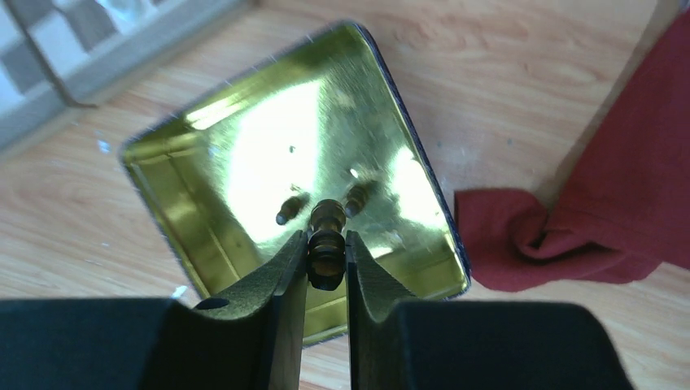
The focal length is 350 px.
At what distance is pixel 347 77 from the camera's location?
23.4cm

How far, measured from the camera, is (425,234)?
254 millimetres

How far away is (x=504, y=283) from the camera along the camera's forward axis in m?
0.23

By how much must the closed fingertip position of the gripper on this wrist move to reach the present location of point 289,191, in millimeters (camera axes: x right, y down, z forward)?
(-33, -21, 112)

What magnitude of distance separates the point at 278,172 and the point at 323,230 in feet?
0.42

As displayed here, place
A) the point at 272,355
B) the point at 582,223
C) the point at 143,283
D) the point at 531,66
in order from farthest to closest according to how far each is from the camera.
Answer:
the point at 143,283 → the point at 531,66 → the point at 582,223 → the point at 272,355

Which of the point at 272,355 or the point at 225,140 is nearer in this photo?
the point at 272,355

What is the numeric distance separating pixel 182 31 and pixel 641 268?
33.4cm

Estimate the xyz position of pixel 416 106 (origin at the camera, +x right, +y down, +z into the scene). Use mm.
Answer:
(50, -59, 237)

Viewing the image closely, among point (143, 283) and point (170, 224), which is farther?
point (143, 283)

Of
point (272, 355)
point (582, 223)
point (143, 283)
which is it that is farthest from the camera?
point (143, 283)

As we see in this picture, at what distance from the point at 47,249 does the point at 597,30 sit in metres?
0.45

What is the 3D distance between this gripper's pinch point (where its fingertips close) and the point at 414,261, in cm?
12.9

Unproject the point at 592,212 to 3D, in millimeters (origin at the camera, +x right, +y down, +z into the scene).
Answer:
(142, 11, 197)

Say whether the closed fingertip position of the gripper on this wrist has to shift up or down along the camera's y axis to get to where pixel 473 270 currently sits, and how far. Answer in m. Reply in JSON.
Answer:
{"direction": "down", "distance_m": 0.032}

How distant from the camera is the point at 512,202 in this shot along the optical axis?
0.24 meters

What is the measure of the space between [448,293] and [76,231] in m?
0.31

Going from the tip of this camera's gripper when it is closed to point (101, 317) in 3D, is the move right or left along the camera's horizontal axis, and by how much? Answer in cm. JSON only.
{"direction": "left", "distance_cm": 1.7}

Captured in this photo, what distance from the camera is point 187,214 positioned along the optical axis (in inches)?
10.06

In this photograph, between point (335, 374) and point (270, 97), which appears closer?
point (270, 97)

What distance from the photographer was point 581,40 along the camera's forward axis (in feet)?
0.70

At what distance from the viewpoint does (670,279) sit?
244 mm

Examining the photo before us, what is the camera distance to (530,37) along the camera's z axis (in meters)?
0.22

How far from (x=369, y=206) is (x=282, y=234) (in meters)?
0.07

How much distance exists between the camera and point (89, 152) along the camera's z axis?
279 mm

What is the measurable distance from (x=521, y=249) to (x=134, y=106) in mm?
292

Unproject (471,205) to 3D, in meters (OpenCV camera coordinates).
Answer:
(0.091, 0.009, 0.245)
